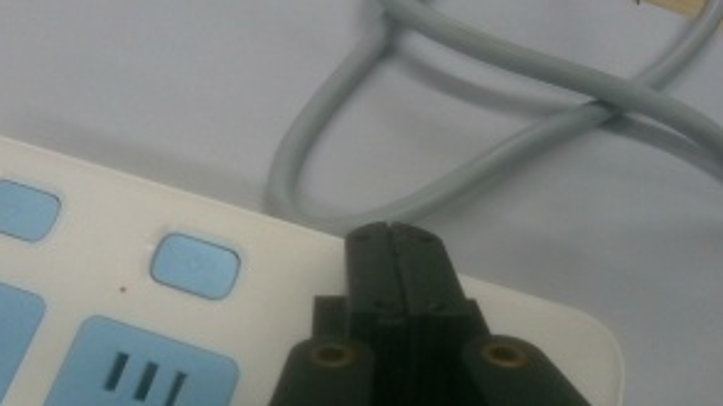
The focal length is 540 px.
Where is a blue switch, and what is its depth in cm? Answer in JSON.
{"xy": [18, 210], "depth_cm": 11.6}
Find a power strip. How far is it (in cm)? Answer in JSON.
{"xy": [65, 303], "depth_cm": 11.0}
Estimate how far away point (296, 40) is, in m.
0.17
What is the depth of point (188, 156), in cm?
15.3
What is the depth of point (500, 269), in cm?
14.5
